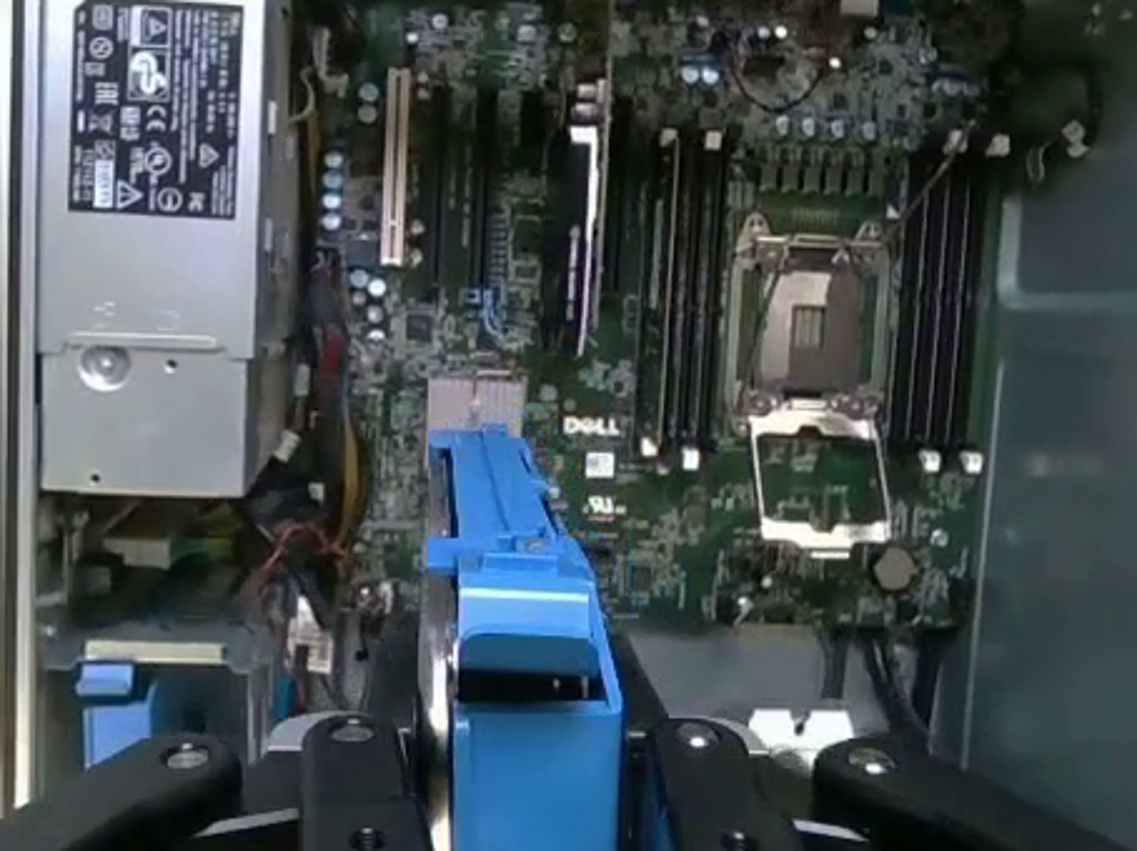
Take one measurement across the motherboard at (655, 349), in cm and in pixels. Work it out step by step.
Actual size: about 28.4 cm
Edge pixels: (650, 616), (663, 5)
Apparent size = sqrt((663 - 650)^2 + (616 - 5)^2) = 611 px
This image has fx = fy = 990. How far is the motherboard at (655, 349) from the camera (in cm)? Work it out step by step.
Distance from the camera = focal length * actual size / apparent size = 990 * 28.4 / 611 = 46.0 cm
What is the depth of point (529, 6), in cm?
44.7
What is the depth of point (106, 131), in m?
0.30
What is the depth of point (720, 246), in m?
0.46
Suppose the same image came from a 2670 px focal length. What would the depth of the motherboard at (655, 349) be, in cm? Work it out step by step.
Distance from the camera = focal length * actual size / apparent size = 2670 * 28.4 / 611 = 124.1 cm
